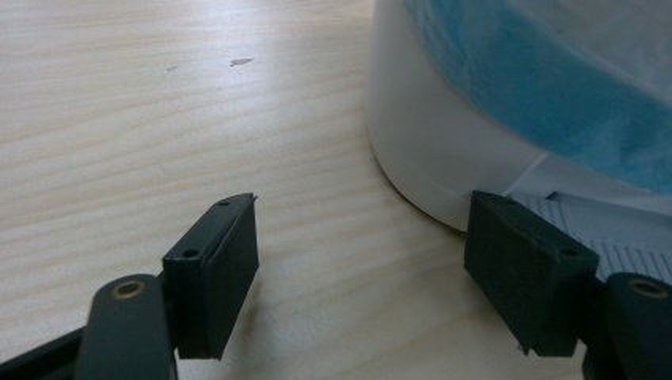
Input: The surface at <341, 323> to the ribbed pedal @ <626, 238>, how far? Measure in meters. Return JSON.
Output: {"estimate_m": 0.081}
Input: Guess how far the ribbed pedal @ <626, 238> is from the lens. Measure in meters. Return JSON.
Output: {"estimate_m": 0.085}
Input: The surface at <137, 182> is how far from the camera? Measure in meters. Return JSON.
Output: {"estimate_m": 0.130}
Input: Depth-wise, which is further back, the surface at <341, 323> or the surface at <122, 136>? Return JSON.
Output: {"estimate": "surface at <122, 136>"}
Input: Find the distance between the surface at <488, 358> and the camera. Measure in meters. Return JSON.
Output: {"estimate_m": 0.109}
